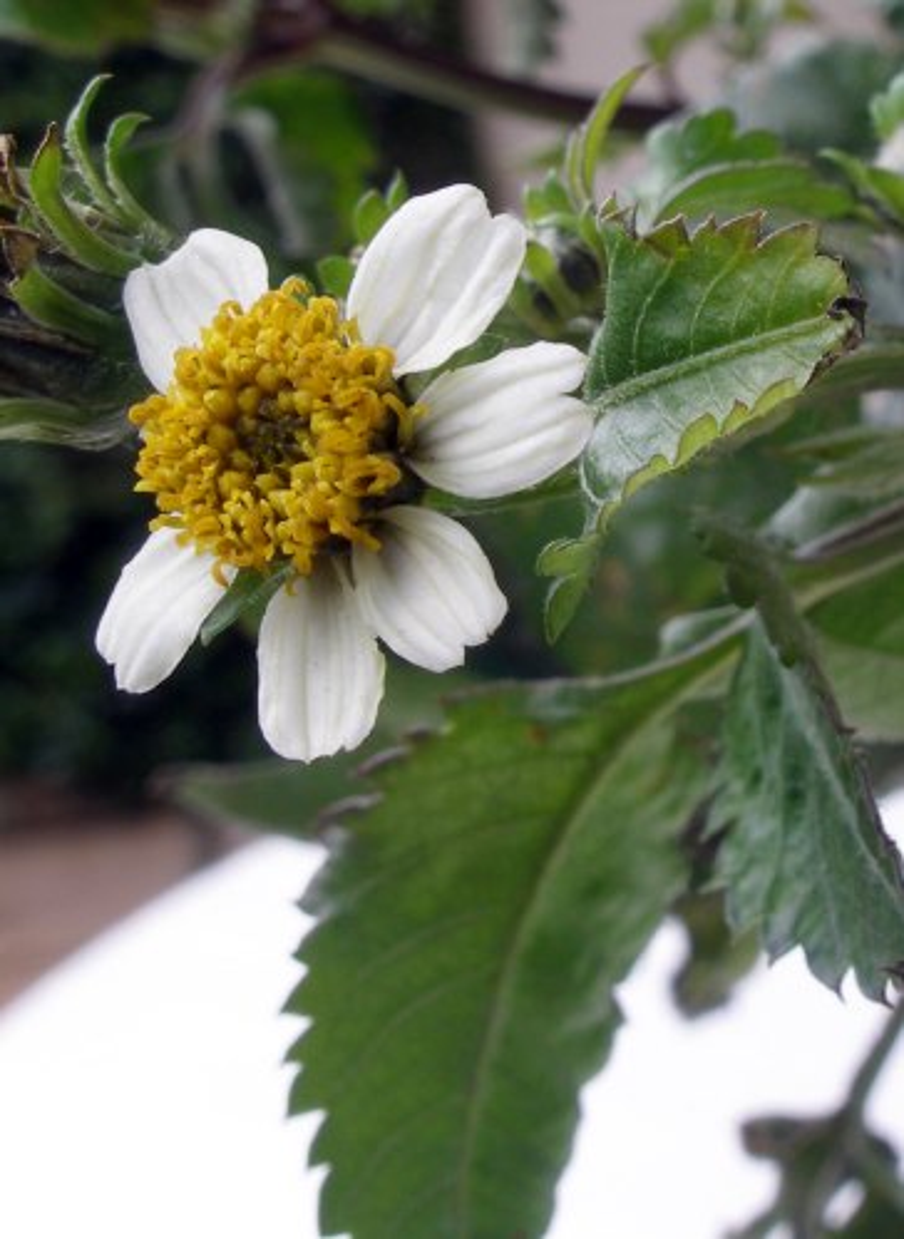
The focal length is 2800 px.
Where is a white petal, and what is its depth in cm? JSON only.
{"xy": [316, 669], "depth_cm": 11.8}
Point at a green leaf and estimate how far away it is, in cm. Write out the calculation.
Position in the image: (694, 356)
Endpoints: (550, 629), (793, 227)
Size in the image = √((793 - 550)² + (629 - 227)²) = 470 px
True size ≈ 1.9 cm
Distance = focal length · true size / size in the image = 2800 · 1.9 / 470 = 11.3 cm
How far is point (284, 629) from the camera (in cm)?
11.8
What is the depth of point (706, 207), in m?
0.14
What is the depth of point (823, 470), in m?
0.14
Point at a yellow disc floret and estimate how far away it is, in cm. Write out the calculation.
Position in the image: (274, 435)
Endpoints: (199, 547), (348, 324)
Size in the image = √((348 - 199)² + (547 - 324)²) = 268 px
True size ≈ 1.1 cm
Distance = focal length · true size / size in the image = 2800 · 1.1 / 268 = 11.5 cm
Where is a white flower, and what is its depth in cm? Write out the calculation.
Position in the image: (331, 460)
Endpoints: (262, 728), (455, 187)
Size in the image = √((455 - 262)² + (728 - 187)²) = 574 px
True size ≈ 2.4 cm
Distance = focal length · true size / size in the image = 2800 · 2.4 / 574 = 11.7 cm
